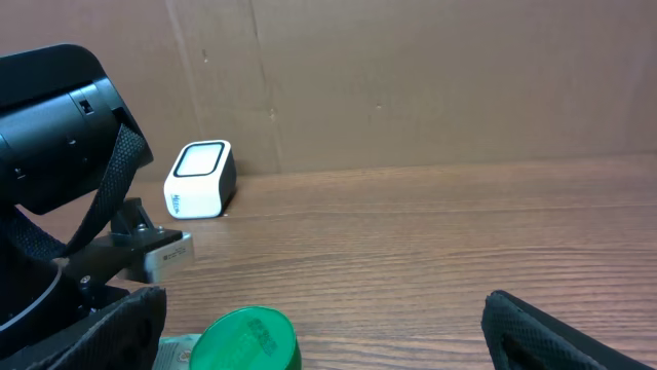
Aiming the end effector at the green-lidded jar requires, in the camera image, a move down.
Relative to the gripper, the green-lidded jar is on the left.
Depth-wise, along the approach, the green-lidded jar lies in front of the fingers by 3.0 inches.
